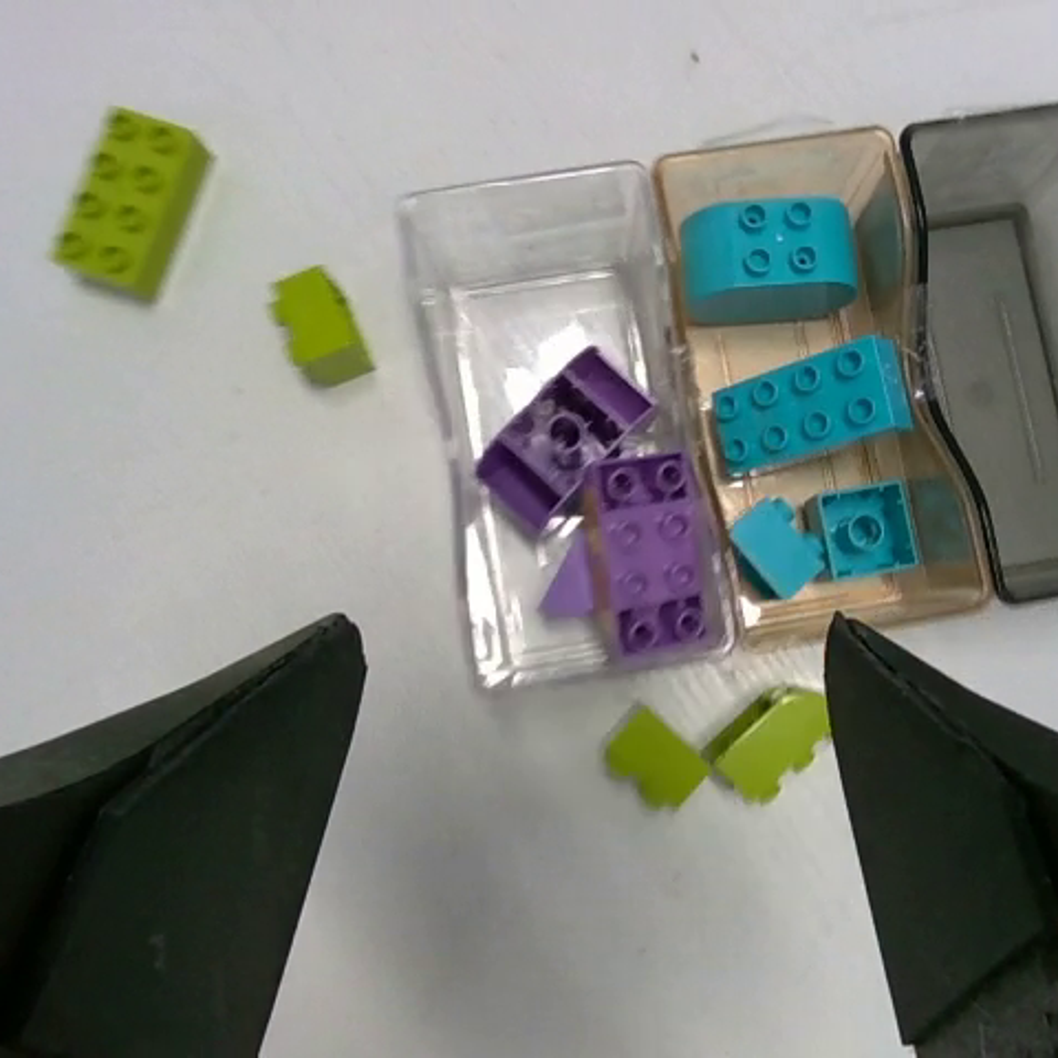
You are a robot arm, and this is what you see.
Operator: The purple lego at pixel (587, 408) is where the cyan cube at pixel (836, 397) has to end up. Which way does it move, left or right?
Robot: left
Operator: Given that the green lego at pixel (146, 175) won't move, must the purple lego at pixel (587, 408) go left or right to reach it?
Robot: left
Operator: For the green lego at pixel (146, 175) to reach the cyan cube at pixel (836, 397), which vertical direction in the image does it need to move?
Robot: down
